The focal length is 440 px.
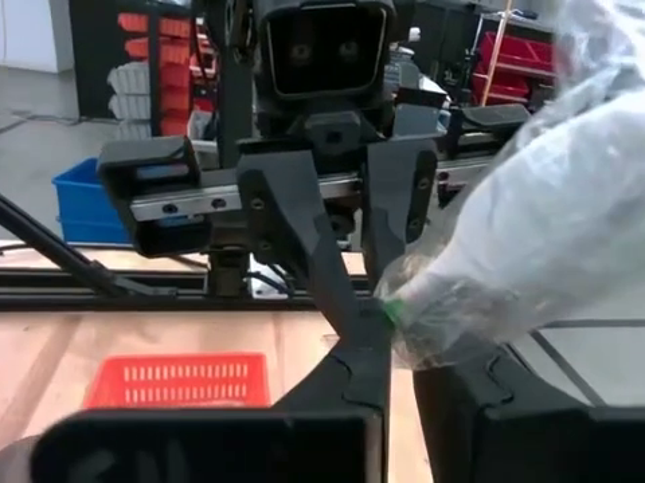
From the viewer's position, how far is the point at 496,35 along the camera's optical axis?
4000 millimetres

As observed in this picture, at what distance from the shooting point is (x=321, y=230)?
0.528 ft

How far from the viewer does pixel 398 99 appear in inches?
81.85

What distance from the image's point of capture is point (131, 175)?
0.172m

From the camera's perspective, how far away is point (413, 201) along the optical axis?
0.174 m

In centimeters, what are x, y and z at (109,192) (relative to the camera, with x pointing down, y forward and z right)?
(-1.9, 17.4, -8.2)

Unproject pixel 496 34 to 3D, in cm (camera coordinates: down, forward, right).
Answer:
(-197.8, 400.5, 165.8)

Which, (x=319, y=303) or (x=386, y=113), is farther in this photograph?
(x=386, y=113)

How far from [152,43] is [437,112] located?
1.628 m

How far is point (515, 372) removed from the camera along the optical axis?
0.215 feet

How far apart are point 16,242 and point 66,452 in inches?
31.13

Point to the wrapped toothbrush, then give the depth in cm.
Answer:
(395, 311), 9.1 cm

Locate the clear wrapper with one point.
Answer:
[595,175]

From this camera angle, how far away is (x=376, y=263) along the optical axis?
0.154 m

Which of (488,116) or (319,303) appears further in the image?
(488,116)

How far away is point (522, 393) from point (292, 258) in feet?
0.394

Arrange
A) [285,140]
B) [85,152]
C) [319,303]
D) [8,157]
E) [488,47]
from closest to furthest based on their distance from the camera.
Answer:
[319,303], [285,140], [8,157], [85,152], [488,47]

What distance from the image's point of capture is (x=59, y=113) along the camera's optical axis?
162.65 inches

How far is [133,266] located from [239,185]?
570 millimetres
